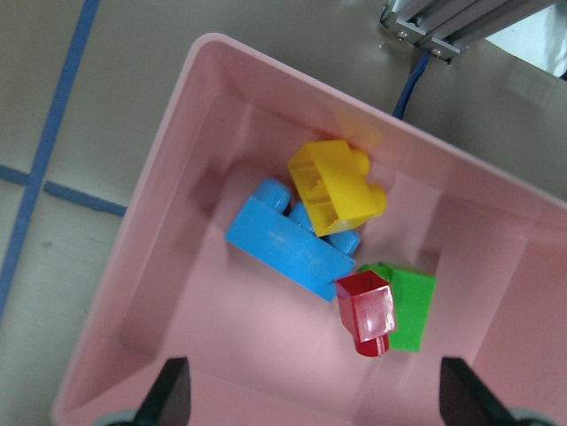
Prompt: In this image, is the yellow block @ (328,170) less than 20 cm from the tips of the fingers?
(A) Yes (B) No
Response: A

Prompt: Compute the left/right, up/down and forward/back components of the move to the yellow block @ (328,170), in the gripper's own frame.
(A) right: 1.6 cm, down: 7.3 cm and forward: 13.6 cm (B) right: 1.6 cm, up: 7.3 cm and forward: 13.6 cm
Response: B

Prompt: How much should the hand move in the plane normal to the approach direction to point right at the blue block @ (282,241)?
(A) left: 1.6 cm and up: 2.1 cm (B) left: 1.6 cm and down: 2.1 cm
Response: A

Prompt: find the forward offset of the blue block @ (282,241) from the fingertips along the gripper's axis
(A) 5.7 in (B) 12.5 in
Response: A

